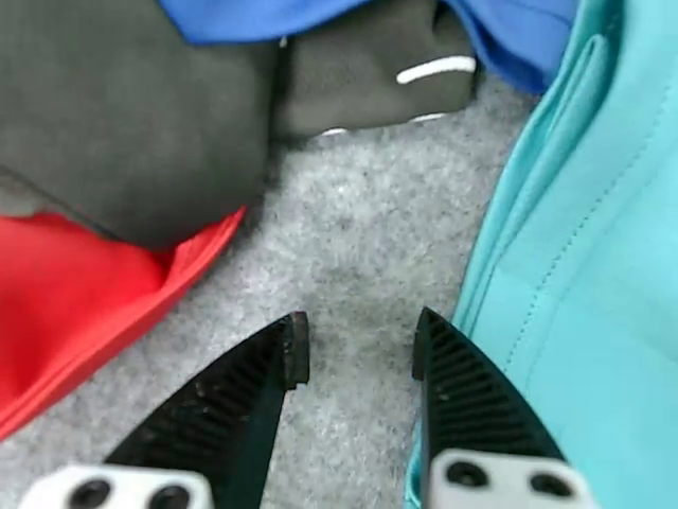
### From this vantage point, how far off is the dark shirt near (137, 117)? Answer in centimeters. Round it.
8 cm.

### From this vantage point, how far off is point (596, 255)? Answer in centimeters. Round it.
12 cm.

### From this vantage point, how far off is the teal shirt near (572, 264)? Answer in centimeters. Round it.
12 cm.

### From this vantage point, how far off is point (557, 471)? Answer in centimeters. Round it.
7 cm.

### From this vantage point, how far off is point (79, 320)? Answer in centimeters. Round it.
10 cm.

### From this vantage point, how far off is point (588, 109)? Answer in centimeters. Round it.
11 cm.

